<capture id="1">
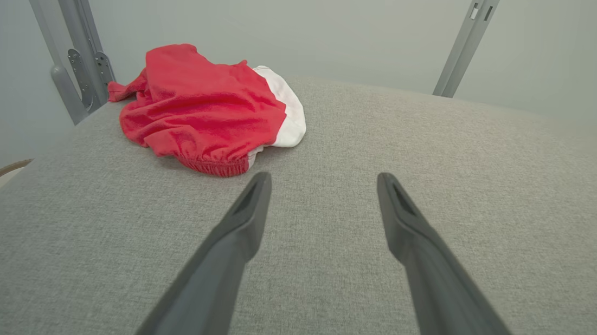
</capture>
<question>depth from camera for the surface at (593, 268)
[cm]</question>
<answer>19.5 cm</answer>
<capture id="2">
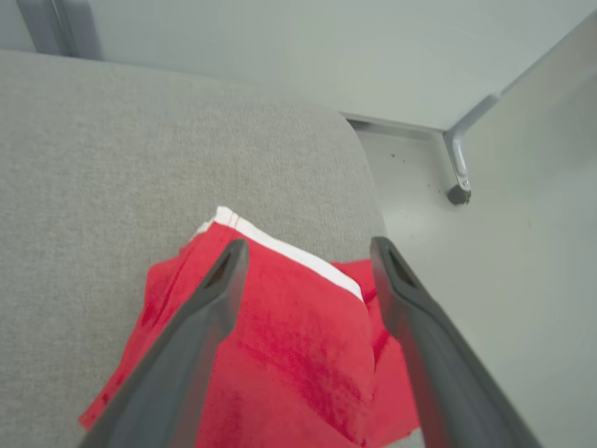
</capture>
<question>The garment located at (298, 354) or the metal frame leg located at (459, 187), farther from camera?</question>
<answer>the metal frame leg</answer>
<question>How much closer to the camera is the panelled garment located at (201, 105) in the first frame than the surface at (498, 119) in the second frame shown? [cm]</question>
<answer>106.6 cm</answer>
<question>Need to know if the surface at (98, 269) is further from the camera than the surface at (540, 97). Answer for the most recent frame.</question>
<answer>no</answer>
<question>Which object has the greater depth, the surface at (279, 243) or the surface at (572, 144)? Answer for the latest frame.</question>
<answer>the surface at (572, 144)</answer>
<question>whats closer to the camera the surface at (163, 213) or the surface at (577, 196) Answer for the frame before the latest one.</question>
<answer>the surface at (163, 213)</answer>
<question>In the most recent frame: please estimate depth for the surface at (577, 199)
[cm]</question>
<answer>127.8 cm</answer>
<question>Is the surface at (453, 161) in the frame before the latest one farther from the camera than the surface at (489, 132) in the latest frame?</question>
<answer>no</answer>
